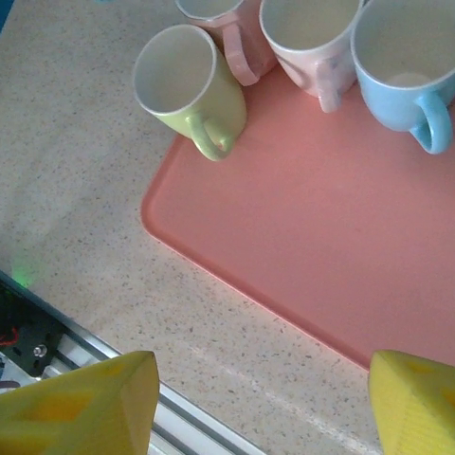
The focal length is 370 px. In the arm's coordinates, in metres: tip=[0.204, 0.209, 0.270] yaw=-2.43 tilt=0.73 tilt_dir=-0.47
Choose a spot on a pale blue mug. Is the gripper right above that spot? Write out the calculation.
Pale blue mug: pixel (412, 46)
Going straight down, the gripper lands at: (355, 323)
Error right in the image: about 0.062 m
Error up in the image: about 0.202 m
Image right, in the arm's axes = (cos(yaw), sin(yaw)) = (cos(-2.43), sin(-2.43)) = (-0.757, -0.653)
Image up, in the arm's axes = (-sin(yaw), cos(yaw)) = (0.653, -0.757)
Move = error right * image right + error up * image up = 0.062 * (-0.757, -0.653) + 0.202 * (0.653, -0.757) = (0.085, -0.193) m
New position = tip + move = (0.204, 0.209) + (0.085, -0.193) = (0.289, 0.016) m
Length of the move = sqrt(0.085^2 + (-0.193)^2) = 0.211 m
Lined up (within 0.02 m)? 0.211 >= 0.02, so no
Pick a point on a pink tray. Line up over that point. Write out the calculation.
Pink tray: pixel (379, 244)
Going straight down, the gripper lands at: (355, 323)
Error right in the image: about 0.025 m
Error up in the image: about 0.069 m
Image right, in the arm's axes = (cos(yaw), sin(yaw)) = (cos(-2.43), sin(-2.43)) = (-0.757, -0.653)
Image up, in the arm's axes = (-sin(yaw), cos(yaw)) = (0.653, -0.757)
Move = error right * image right + error up * image up = 0.025 * (-0.757, -0.653) + 0.069 * (0.653, -0.757) = (0.026, -0.069) m
New position = tip + move = (0.204, 0.209) + (0.026, -0.069) = (0.230, 0.140) m
Length of the move = sqrt(0.026^2 + (-0.069)^2) = 0.074 m
Lined up before the move (within 0.02 m)? 0.074 >= 0.02, so no
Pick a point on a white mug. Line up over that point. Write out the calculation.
White mug: pixel (307, 32)
Going straight down, the gripper lands at: (355, 323)
Error right in the image: about -0.016 m
Error up in the image: about 0.234 m
Image right, in the arm's axes = (cos(yaw), sin(yaw)) = (cos(-2.43), sin(-2.43)) = (-0.757, -0.653)
Image up, in the arm's axes = (-sin(yaw), cos(yaw)) = (0.653, -0.757)
Move = error right * image right + error up * image up = -0.016 * (-0.757, -0.653) + 0.234 * (0.653, -0.757) = (0.165, -0.167) m
New position = tip + move = (0.204, 0.209) + (0.165, -0.167) = (0.369, 0.042) m
Length of the move = sqrt(0.165^2 + (-0.167)^2) = 0.235 m
Lined up before the move (within 0.02 m)? 0.235 >= 0.02, so no
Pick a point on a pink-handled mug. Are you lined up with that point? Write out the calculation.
Pink-handled mug: pixel (229, 19)
Going straight down, the gripper lands at: (355, 323)
Error right in the image: about -0.072 m
Error up in the image: about 0.242 m
Image right, in the arm's axes = (cos(yaw), sin(yaw)) = (cos(-2.43), sin(-2.43)) = (-0.757, -0.653)
Image up, in the arm's axes = (-sin(yaw), cos(yaw)) = (0.653, -0.757)
Move = error right * image right + error up * image up = -0.072 * (-0.757, -0.653) + 0.242 * (0.653, -0.757) = (0.213, -0.136) m
New position = tip + move = (0.204, 0.209) + (0.213, -0.136) = (0.417, 0.073) m
Length of the move = sqrt(0.213^2 + (-0.136)^2) = 0.253 m
Lined up (within 0.02 m)? 0.253 >= 0.02, so no
